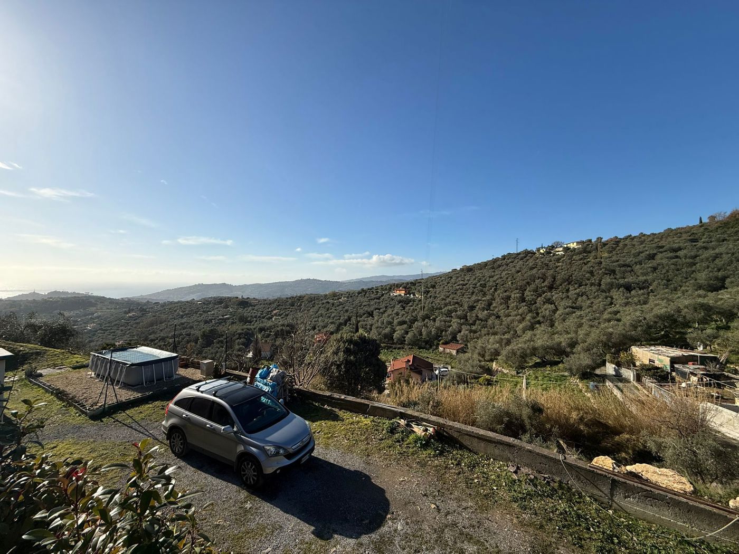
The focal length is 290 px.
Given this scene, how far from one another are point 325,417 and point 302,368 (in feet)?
12.3

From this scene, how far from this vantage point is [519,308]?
3419cm

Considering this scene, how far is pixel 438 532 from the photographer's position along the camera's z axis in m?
3.86

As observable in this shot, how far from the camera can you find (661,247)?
126 feet

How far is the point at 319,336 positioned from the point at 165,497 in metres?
14.5

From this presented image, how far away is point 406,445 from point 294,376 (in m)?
5.47

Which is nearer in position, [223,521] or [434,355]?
[223,521]

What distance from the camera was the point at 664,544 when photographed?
358cm

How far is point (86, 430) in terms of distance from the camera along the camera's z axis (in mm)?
7324

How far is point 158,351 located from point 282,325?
769 inches

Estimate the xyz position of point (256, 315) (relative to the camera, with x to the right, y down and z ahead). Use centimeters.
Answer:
(-1933, 665, 4906)

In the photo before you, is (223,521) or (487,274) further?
(487,274)

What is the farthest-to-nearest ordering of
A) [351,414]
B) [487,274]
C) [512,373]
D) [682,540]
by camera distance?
[487,274] > [512,373] > [351,414] > [682,540]

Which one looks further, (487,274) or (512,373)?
(487,274)

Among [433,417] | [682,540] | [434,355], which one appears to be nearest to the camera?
[682,540]

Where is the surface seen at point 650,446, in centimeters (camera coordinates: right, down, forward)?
(475, 287, 483)

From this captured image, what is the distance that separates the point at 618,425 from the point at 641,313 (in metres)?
21.0

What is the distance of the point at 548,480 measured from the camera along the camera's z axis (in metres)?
4.72

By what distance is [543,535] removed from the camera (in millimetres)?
3766

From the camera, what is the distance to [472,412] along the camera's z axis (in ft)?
21.4

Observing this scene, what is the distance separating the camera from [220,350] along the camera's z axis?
1200 inches

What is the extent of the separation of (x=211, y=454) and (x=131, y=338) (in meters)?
45.0

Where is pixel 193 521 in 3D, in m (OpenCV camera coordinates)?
(-0.92, 1.28, 1.50)
